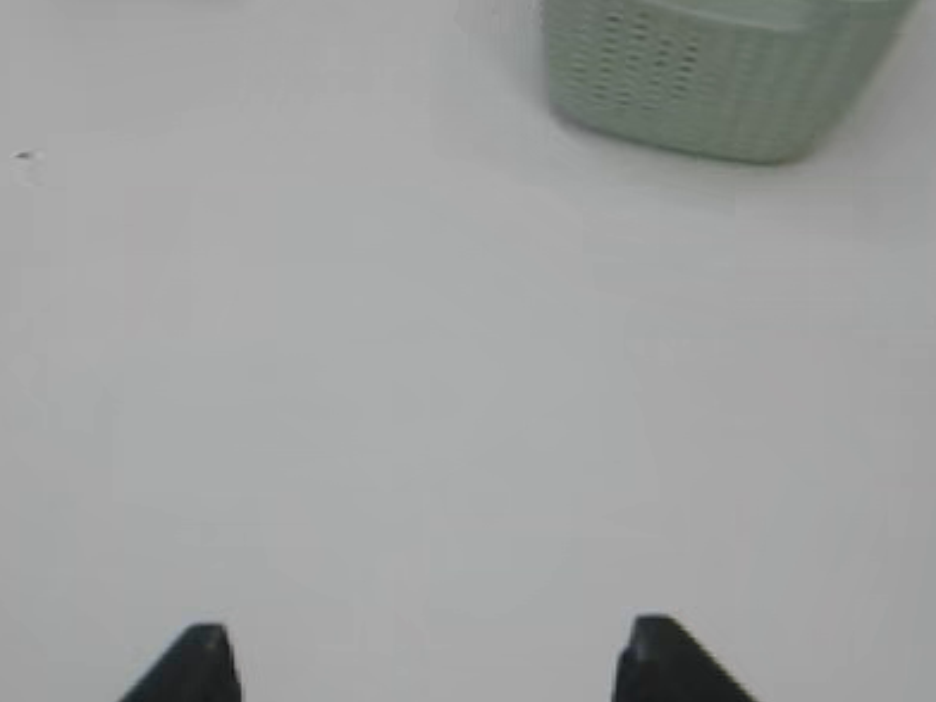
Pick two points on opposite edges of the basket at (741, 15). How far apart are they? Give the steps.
Actual size ≈ 13.6 cm
Edges: (543, 22), (901, 22)
Size in the image = 901 − 543 = 358 px
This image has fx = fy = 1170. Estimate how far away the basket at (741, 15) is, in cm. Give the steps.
Distance = focal length × actual size / size in the image = 1170 × 13.6 / 358 = 44.4 cm
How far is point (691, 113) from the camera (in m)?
0.479
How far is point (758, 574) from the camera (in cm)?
38.6
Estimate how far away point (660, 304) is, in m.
0.454
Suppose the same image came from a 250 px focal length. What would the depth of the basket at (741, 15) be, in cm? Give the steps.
Distance = focal length × actual size / size in the image = 250 × 13.6 / 358 = 9.5 cm
